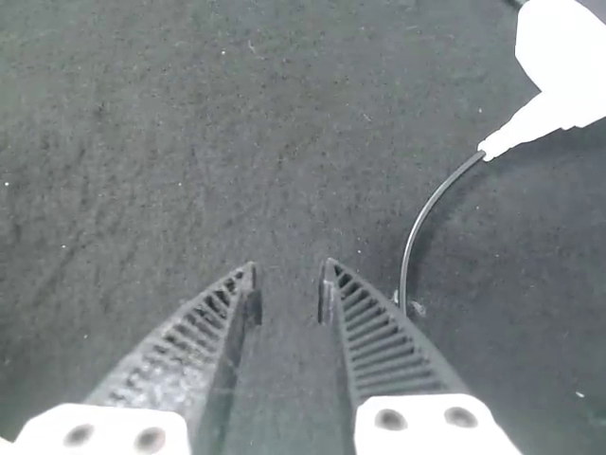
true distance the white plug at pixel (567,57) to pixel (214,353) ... 6.8 inches.
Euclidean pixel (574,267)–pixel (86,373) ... 7.9 inches.
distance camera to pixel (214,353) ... 3.6 inches.
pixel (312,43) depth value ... 8.1 inches.
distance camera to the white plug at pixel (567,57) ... 6.6 inches.
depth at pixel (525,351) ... 6.4 inches.
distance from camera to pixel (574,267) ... 6.6 inches.
